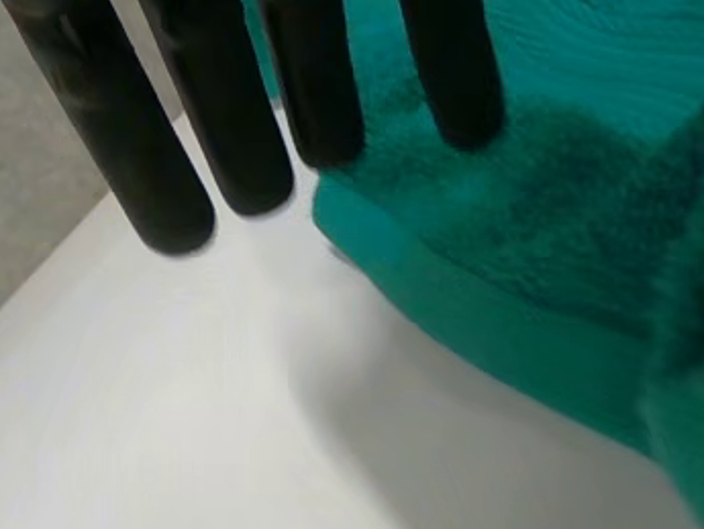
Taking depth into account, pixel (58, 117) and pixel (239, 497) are 47.7 centimetres apart.
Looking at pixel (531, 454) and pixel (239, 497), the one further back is pixel (239, 497).
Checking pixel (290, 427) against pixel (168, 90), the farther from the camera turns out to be pixel (168, 90).
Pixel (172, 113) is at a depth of 62.5 centimetres.
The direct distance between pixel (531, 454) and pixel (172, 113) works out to 53.4 centimetres.
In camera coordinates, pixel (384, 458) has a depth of 16.8 centimetres.
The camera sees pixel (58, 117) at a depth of 60.6 centimetres.
